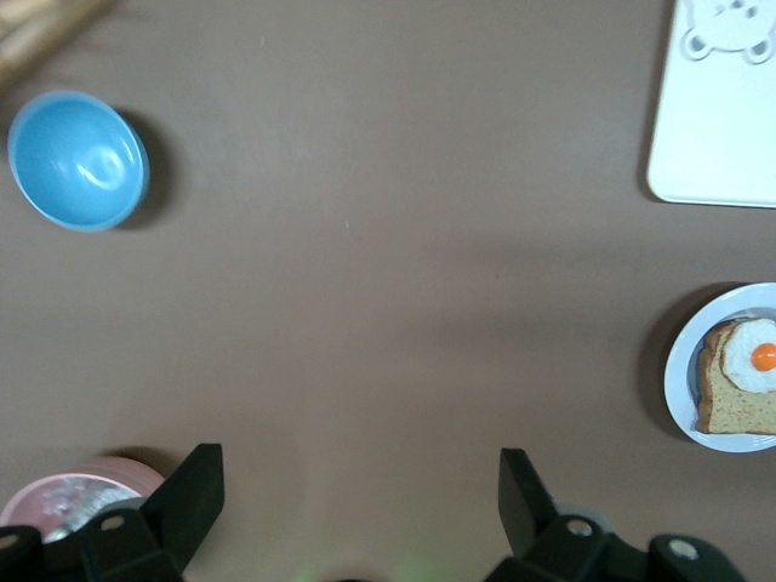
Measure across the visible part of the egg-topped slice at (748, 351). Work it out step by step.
Physical size ≈ 8.7 cm
Edges: (748, 320), (748, 391)
Size in pixels = 391 − 320 = 71 px
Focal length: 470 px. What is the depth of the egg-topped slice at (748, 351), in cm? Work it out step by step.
Distance = focal length × physical size ÷ size in pixels = 470 × 8.7 ÷ 71 = 57.6 cm
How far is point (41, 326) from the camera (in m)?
0.570
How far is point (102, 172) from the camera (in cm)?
52.1
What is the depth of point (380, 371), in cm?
59.3
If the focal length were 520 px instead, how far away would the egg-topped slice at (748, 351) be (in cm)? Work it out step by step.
Distance = focal length × physical size ÷ size in pixels = 520 × 8.7 ÷ 71 = 63.7 cm
